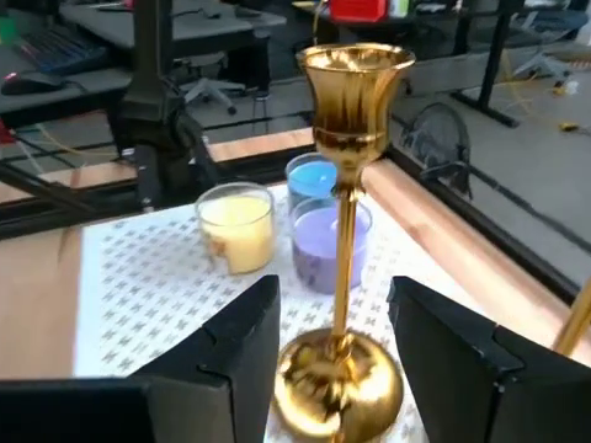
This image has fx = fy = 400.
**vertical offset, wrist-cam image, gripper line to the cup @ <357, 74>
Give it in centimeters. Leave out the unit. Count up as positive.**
5.5

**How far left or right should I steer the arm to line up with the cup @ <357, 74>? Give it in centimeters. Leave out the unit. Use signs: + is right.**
0.4

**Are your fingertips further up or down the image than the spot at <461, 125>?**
down

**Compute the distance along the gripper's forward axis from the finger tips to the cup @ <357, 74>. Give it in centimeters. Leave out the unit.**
1.4

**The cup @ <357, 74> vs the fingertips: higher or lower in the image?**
higher

